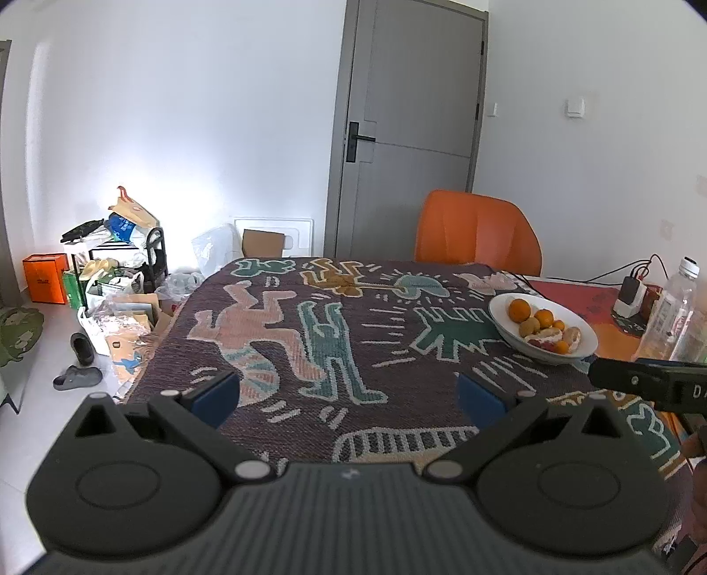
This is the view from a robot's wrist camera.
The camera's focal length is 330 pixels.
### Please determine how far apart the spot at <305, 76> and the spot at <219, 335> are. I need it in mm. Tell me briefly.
About 1665 mm apart.

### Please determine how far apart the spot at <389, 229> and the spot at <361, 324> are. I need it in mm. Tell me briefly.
About 1548 mm apart.

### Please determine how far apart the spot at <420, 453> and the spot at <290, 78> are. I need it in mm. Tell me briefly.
About 1859 mm apart.

